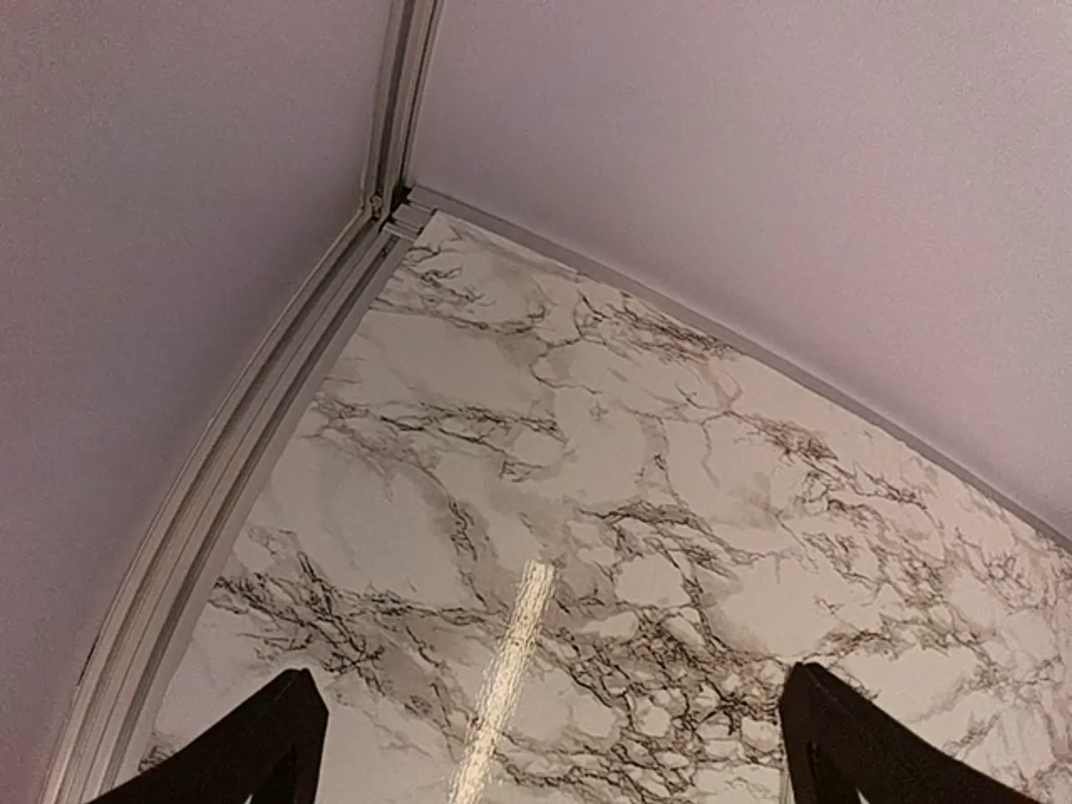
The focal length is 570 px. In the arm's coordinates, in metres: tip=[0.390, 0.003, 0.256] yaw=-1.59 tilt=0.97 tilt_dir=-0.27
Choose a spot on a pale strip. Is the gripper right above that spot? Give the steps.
Pale strip: at (496, 702)
Where the gripper would land: (416, 698)
Error right in the image: about 0.050 m
Error up in the image: about -0.001 m
Image right, in the arm's axes = (cos(yaw), sin(yaw)) = (cos(-1.59), sin(-1.59)) = (-0.019, -1.000)
Image up, in the arm's axes = (-sin(yaw), cos(yaw)) = (1.000, -0.019)
Move = error right * image right + error up * image up = 0.050 * (-0.019, -1.000) + (-0.001) * (1.000, -0.019) = (-0.002, -0.050) m
Goal = tip + move = (0.390, 0.003) + (-0.002, -0.050) = (0.388, -0.047) m
Distance to move = sqrt((-0.002)^2 + (-0.050)^2) = 0.050 m
Lined up (within 0.02 m)? 0.050 >= 0.02, so no
